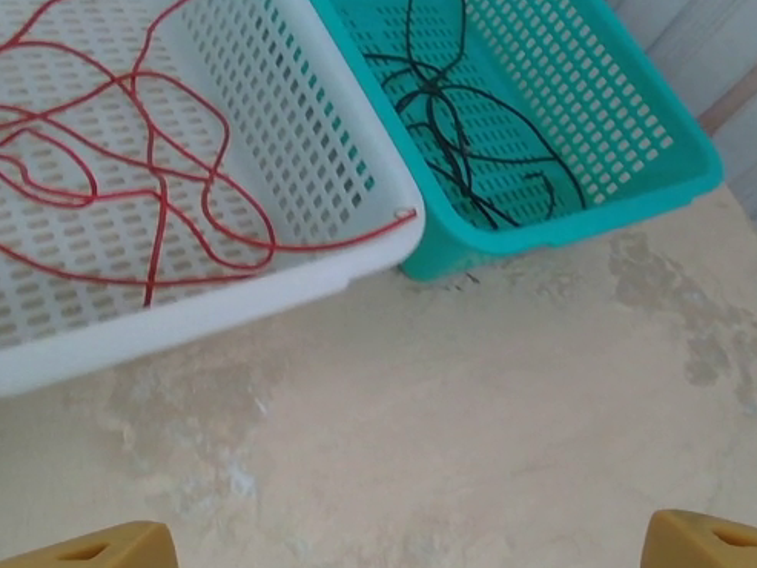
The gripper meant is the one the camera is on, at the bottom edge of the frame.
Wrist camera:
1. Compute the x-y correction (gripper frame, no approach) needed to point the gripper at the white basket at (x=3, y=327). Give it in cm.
20.2 cm left, 6.2 cm down.
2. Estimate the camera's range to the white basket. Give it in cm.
29.9 cm.
